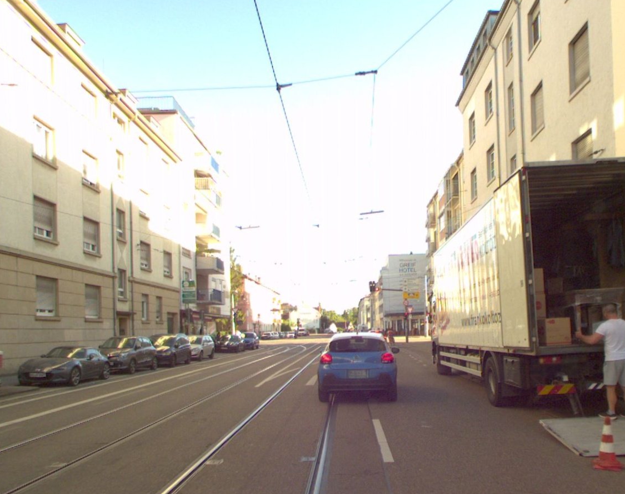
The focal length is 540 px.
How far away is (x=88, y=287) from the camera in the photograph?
2741cm

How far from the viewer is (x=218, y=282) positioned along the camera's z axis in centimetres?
5312

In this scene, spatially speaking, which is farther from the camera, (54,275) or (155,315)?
(155,315)

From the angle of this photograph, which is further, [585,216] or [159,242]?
[159,242]

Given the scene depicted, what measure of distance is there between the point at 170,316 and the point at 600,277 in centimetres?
3384

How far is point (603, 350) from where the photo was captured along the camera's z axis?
7534 mm

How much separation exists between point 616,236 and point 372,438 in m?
5.85

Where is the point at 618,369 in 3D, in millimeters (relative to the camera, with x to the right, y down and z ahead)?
(4459, 1748, 7388)

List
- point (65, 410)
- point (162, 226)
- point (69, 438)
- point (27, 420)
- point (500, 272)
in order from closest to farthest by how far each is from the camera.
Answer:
1. point (69, 438)
2. point (500, 272)
3. point (27, 420)
4. point (65, 410)
5. point (162, 226)

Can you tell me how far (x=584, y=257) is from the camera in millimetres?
11204

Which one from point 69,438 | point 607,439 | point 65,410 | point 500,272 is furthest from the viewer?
point 65,410

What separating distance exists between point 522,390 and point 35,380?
14.7 m

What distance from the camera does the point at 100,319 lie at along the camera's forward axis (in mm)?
28038

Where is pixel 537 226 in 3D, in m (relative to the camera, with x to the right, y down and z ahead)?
(5.58, -0.46, 13.13)

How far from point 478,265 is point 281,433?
18.4ft

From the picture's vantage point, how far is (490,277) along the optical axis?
33.5ft

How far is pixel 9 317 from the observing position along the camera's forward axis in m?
20.7

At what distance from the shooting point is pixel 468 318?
12.2 meters

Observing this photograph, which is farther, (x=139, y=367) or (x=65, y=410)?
(x=139, y=367)

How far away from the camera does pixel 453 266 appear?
1388 cm

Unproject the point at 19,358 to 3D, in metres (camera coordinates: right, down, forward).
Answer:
(-11.14, 4.29, 21.00)

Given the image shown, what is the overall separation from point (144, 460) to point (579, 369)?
653cm

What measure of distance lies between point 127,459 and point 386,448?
3269mm
